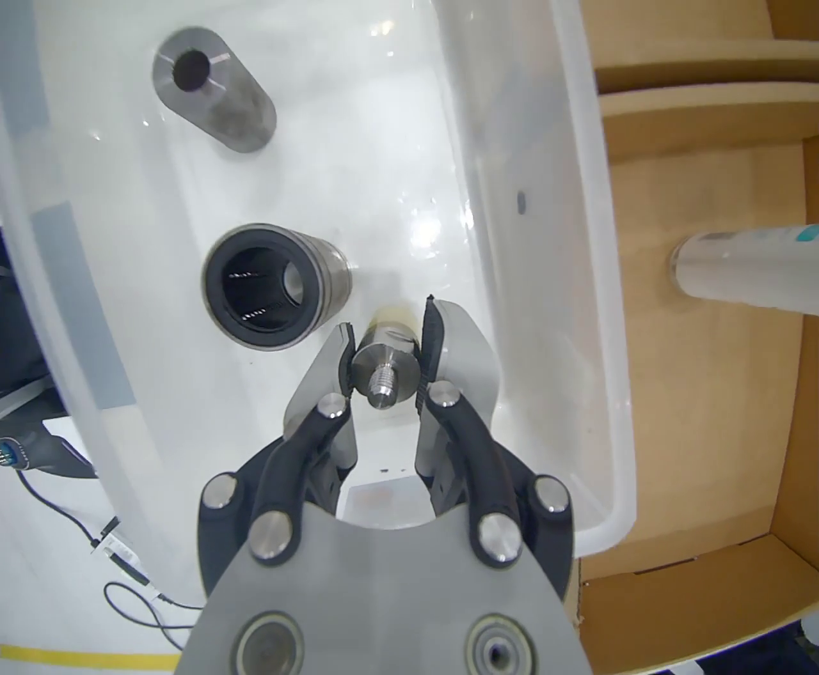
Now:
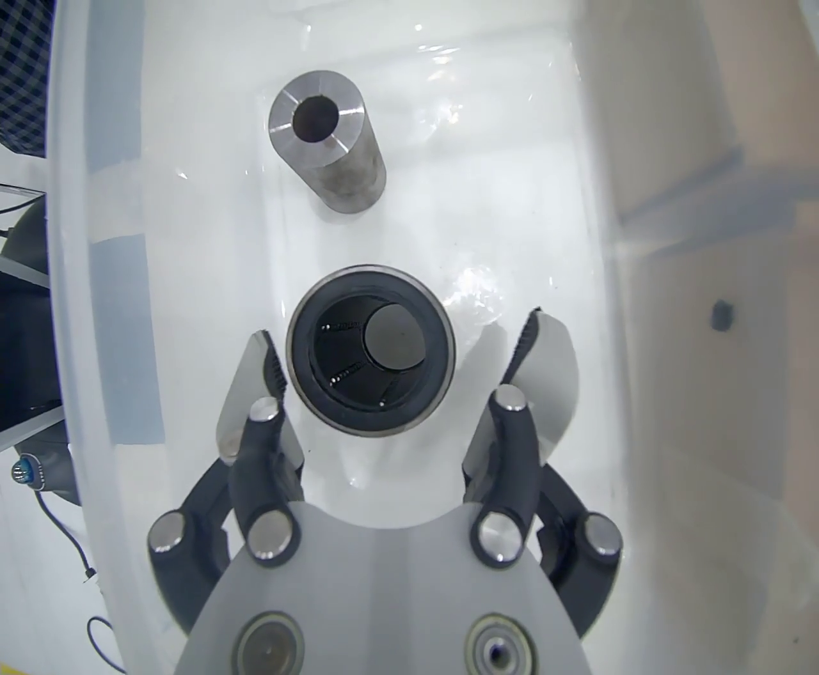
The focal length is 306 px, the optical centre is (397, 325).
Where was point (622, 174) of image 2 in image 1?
[471, 94]
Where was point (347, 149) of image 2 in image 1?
[223, 94]
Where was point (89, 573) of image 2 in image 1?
[94, 543]
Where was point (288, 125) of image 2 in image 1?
[169, 78]
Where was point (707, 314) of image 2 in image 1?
[516, 204]
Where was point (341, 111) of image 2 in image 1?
[211, 61]
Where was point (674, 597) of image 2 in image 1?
[537, 428]
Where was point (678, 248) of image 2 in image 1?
[501, 154]
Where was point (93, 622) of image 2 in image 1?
[109, 588]
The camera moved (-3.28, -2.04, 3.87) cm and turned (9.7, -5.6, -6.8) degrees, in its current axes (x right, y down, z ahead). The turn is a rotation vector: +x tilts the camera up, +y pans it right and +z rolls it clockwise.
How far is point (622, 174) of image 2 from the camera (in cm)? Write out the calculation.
Same point in image 1: (471, 94)
Lens distortion: too large to triangulate
Depth by eye: about 12.7 cm
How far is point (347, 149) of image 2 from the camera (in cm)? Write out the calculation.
Same point in image 1: (223, 94)
Lens distortion: too large to triangulate
Depth by eye: about 10.8 cm
